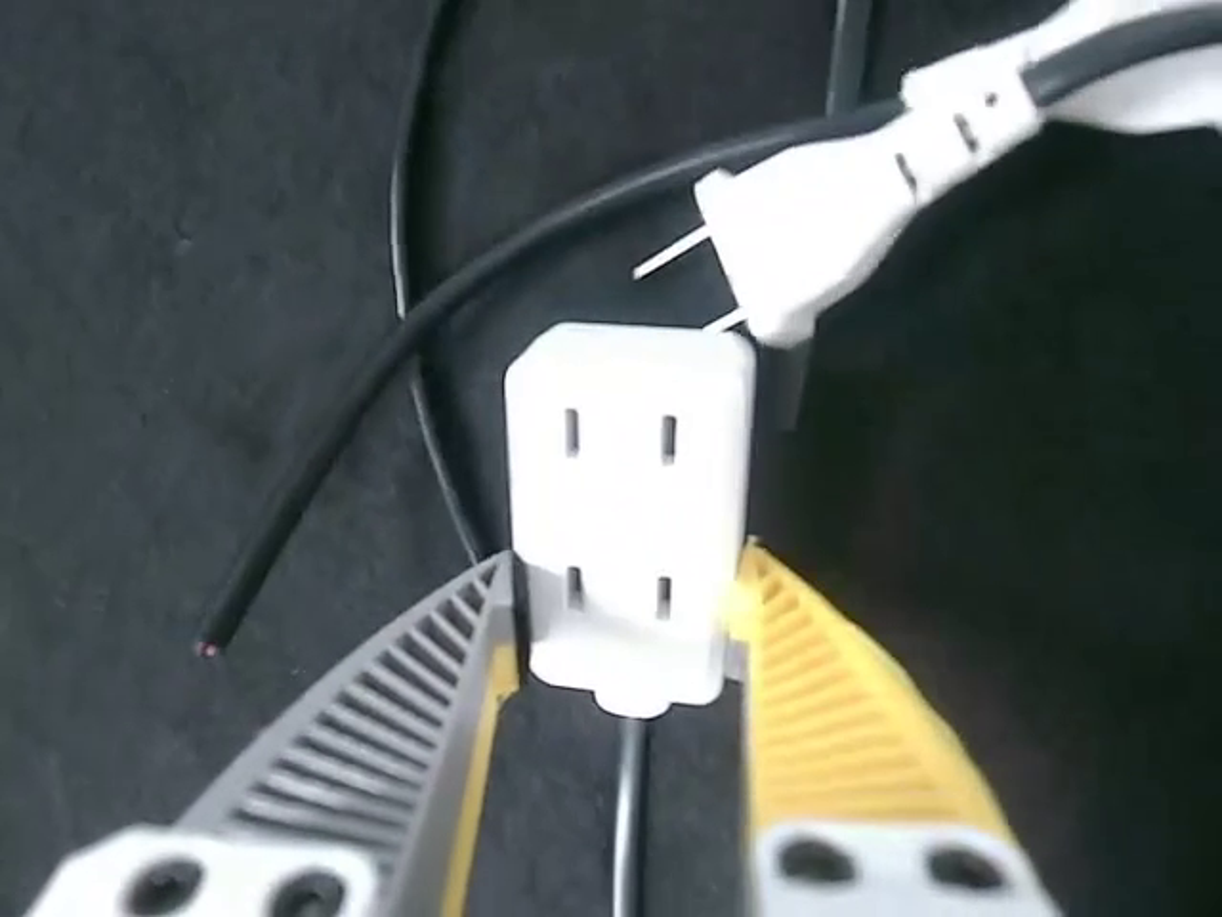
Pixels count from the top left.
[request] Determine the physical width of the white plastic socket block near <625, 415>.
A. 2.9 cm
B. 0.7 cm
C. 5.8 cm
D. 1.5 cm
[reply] A. 2.9 cm
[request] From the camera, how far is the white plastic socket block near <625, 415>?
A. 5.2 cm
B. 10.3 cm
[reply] B. 10.3 cm
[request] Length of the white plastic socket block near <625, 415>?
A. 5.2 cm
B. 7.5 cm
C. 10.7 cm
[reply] A. 5.2 cm
